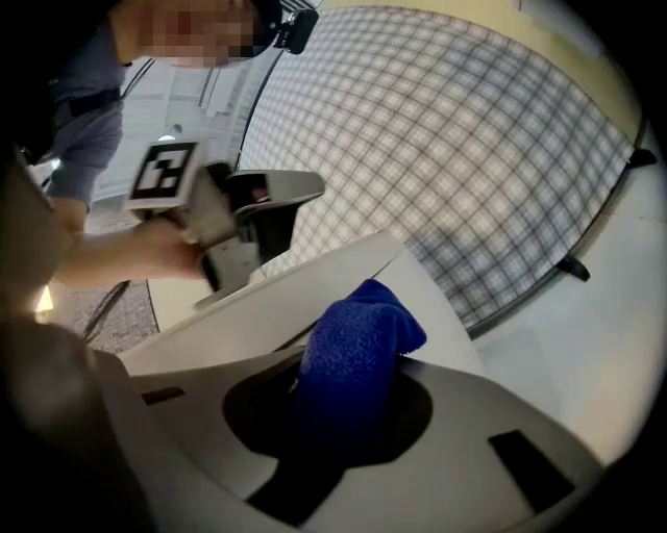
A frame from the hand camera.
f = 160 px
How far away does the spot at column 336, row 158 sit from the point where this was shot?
56.4 cm.
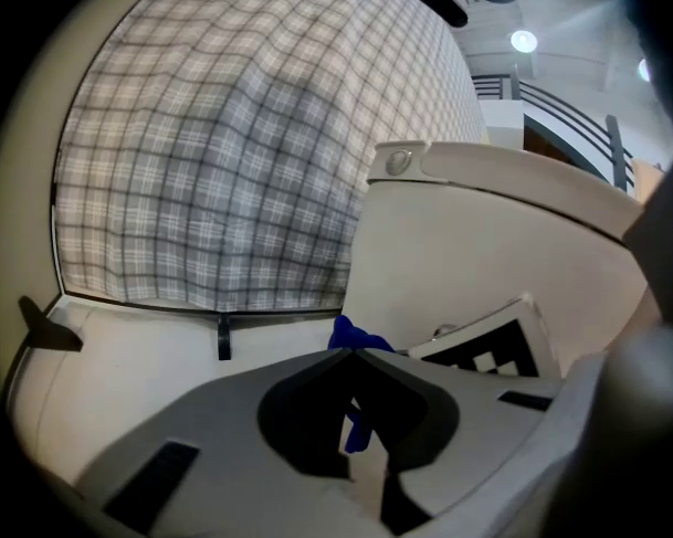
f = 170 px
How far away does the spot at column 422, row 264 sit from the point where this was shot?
20.1 cm.
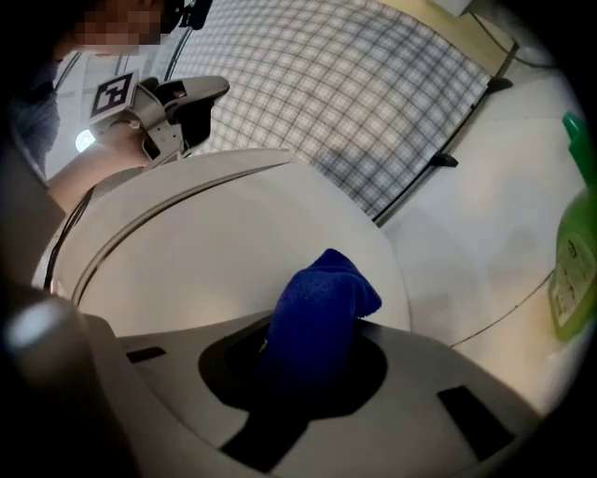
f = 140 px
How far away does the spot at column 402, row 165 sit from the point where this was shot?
44.6 cm.
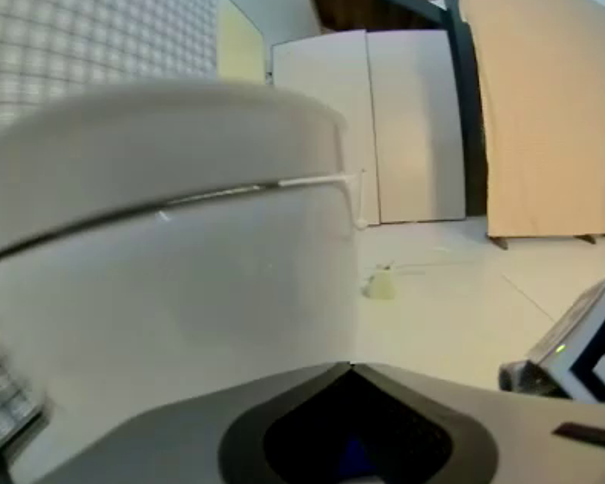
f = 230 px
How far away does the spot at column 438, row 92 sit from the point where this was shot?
151.1 cm.
